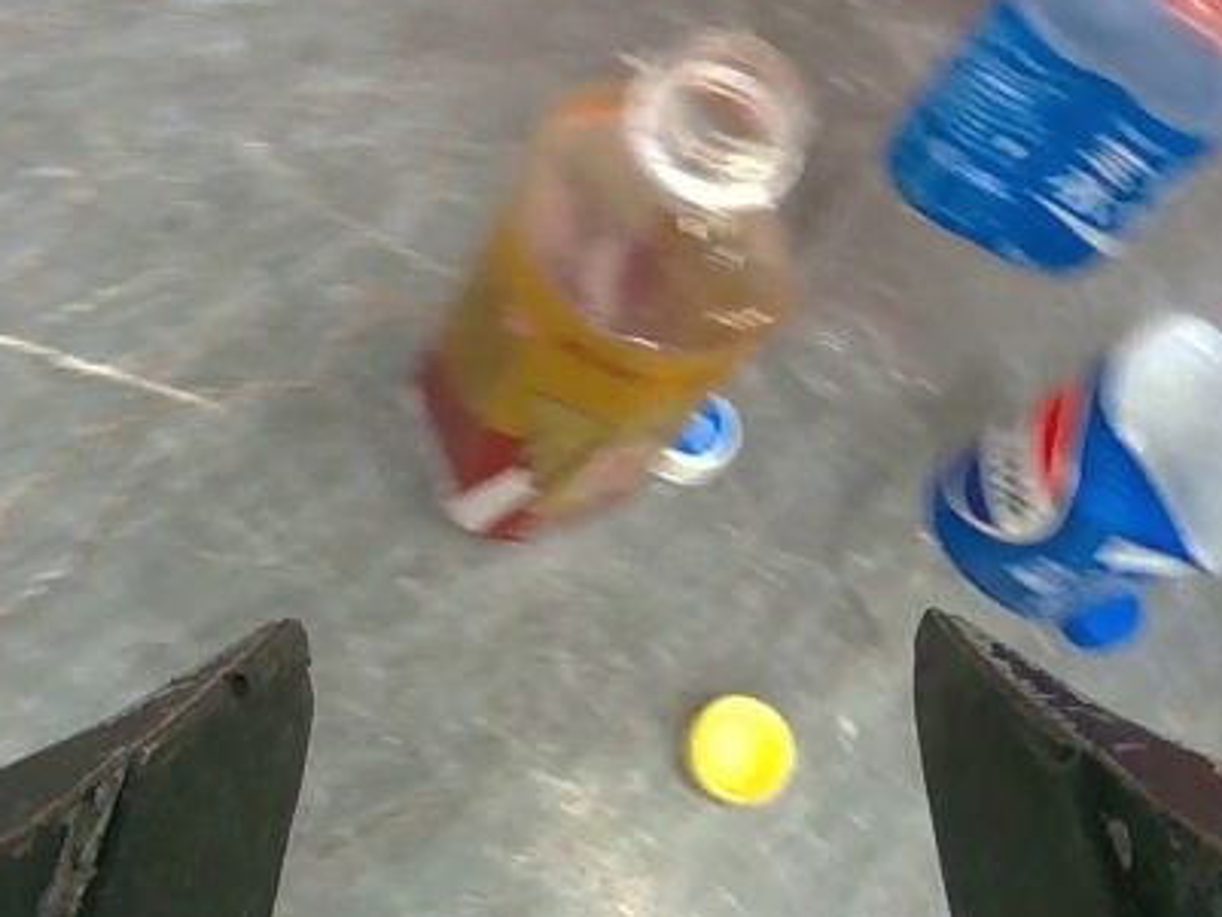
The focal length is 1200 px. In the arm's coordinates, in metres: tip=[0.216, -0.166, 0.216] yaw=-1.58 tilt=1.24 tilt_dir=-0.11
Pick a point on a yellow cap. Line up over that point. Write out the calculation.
Yellow cap: at (742, 754)
Spot straight below the gripper: (401, 817)
Gap right in the picture ≈ 0.100 m
Gap up in the picture ≈ 0.021 m
Picture right, in the arm's axes = (cos(yaw), sin(yaw)) = (cos(-1.58), sin(-1.58)) = (-0.009, -1.000)
Picture up, in the arm's axes = (-sin(yaw), cos(yaw)) = (1.000, -0.009)
Move = gap right × picture right + gap up × picture up = 0.100 × (-0.009, -1.000) + 0.021 × (1.000, -0.009) = (0.020, -0.100) m
New position = tip + move = (0.216, -0.166) + (0.020, -0.100) = (0.236, -0.266) m
Distance to move = √(0.020² + (-0.100)²) = 0.102 m
Lined up already (within 0.02 m)? 0.102 ≥ 0.02, so no
